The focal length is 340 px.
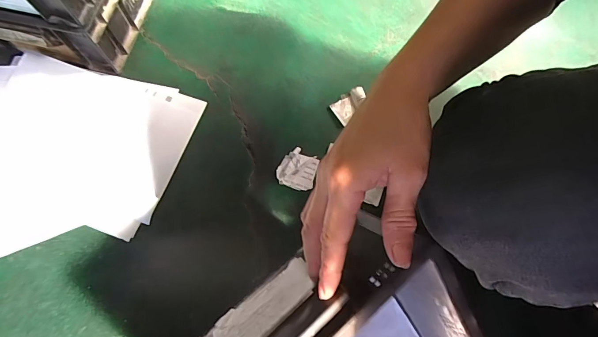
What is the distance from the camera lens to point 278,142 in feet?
1.888

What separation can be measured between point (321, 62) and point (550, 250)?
1.736 ft

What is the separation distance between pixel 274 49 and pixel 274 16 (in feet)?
0.237

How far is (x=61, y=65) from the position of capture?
0.567m

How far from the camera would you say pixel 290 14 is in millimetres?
652

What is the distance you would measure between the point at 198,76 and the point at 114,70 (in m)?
0.139

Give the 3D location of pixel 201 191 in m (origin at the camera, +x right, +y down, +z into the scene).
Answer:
(-0.153, 0.036, 0.541)

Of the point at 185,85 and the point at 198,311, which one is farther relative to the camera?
the point at 185,85

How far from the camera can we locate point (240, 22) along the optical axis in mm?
647

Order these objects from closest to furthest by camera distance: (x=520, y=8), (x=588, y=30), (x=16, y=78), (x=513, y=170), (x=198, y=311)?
(x=513, y=170)
(x=520, y=8)
(x=198, y=311)
(x=16, y=78)
(x=588, y=30)

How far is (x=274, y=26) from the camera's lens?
64.7cm

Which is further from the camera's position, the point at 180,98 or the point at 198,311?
the point at 180,98

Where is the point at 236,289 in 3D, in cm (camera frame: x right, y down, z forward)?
(-8.9, 17.4, 49.6)

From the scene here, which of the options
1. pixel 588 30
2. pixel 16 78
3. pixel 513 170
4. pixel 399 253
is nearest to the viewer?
pixel 513 170

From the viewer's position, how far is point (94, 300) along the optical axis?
49.3 centimetres

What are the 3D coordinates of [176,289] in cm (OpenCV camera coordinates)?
(-17.6, 17.4, 49.7)

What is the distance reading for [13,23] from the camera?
1.636 ft

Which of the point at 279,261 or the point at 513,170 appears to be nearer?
the point at 513,170

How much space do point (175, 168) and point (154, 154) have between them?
0.132ft

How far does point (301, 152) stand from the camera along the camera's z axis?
56.2 centimetres

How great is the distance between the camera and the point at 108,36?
552 mm

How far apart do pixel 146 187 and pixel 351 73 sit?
0.393m

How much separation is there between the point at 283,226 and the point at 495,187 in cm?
39.0
